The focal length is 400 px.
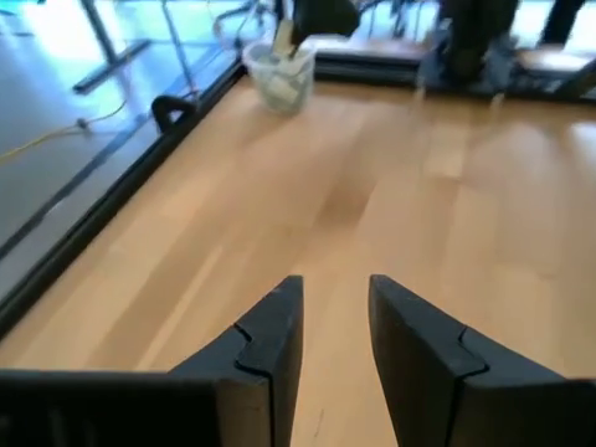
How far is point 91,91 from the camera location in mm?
2535

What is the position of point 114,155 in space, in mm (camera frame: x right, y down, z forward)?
(-927, -342, 2008)

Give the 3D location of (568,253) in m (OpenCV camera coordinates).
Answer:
(0.263, 0.030, 0.394)

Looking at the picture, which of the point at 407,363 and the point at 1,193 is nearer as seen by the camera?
the point at 407,363

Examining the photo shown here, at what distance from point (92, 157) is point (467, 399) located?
2264 millimetres

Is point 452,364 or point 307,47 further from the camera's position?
point 307,47

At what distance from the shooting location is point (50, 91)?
8.491 feet

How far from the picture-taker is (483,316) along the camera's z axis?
0.357 m

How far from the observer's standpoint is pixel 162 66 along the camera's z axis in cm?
270.5

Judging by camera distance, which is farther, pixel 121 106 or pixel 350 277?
pixel 121 106

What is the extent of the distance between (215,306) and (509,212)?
0.326 meters

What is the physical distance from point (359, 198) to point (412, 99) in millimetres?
228

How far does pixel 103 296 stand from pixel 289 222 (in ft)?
0.696

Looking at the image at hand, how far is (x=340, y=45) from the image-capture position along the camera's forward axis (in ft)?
2.330

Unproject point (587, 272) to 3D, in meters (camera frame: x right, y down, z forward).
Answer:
(0.270, 0.046, 0.377)

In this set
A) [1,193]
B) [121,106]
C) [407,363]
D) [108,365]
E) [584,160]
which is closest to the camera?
[407,363]

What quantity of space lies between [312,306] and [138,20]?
3534mm

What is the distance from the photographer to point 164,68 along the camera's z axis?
2.669 m

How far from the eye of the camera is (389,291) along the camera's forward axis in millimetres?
94

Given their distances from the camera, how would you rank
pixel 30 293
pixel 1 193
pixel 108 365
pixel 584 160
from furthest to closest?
pixel 1 193, pixel 584 160, pixel 30 293, pixel 108 365

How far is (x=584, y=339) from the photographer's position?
1.094ft

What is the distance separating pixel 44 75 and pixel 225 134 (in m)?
2.885

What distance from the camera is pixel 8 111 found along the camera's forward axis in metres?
2.453
